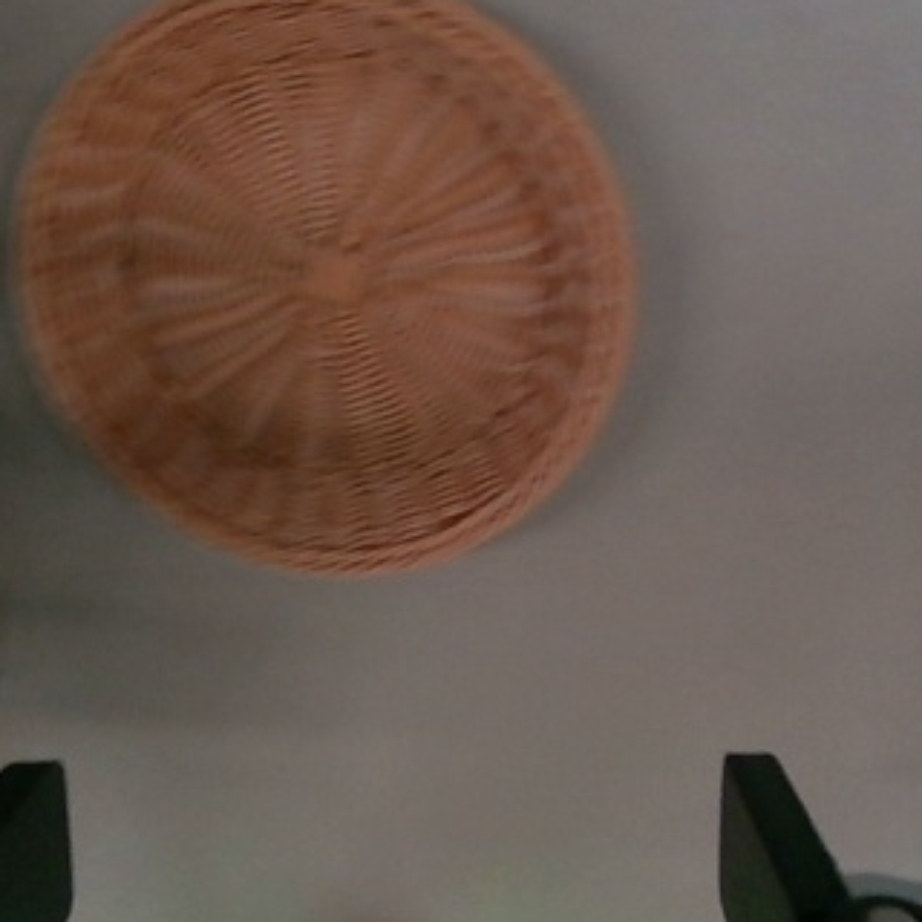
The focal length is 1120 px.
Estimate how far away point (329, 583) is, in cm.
63.7
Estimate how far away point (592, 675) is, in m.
0.651
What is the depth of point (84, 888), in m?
0.700
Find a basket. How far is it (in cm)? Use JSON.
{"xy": [327, 269], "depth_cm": 57.0}
